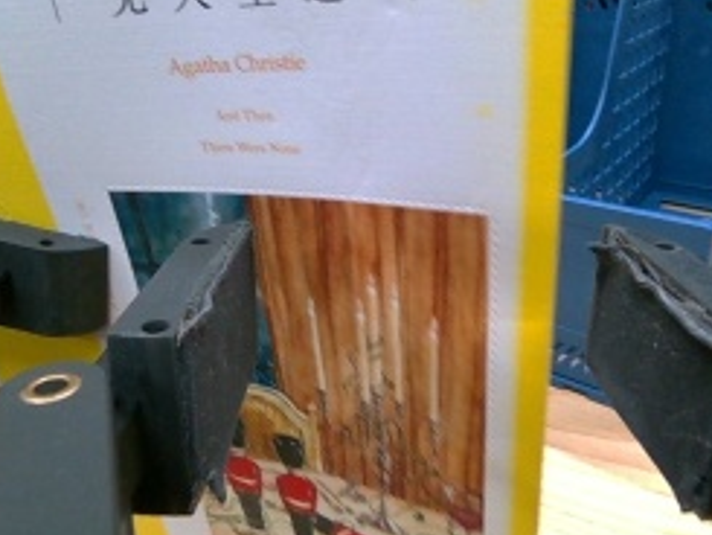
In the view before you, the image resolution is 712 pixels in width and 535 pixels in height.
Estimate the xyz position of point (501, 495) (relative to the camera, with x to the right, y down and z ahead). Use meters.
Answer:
(0.029, 0.046, 0.128)

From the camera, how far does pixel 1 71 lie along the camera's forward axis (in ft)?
0.416

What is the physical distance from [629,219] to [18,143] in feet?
0.681

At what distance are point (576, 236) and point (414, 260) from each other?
0.168 meters

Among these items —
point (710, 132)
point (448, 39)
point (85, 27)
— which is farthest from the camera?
point (710, 132)

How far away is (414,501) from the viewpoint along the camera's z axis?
138 millimetres

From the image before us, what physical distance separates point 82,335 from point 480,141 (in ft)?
0.351

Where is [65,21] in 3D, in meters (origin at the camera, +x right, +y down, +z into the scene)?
(-0.054, -0.046, 0.117)

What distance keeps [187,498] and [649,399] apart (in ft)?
0.196

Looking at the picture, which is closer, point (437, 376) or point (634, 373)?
point (634, 373)

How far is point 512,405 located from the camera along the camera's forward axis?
0.384 feet

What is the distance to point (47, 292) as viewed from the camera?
0.135 meters

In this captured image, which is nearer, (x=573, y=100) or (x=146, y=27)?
(x=146, y=27)

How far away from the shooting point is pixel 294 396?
0.138 meters

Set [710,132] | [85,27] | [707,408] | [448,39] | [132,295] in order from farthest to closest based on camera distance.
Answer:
[710,132] → [132,295] → [85,27] → [448,39] → [707,408]

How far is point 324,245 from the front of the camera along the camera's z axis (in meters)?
0.119

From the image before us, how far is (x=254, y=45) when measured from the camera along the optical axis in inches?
4.18

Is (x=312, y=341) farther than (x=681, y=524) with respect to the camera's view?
No

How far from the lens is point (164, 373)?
6.8 cm

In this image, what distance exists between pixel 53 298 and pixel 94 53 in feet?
0.171

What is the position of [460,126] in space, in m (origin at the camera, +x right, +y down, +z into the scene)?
(0.017, -0.022, 0.099)

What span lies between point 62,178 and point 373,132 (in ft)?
0.233

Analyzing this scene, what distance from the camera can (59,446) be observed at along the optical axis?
58 mm
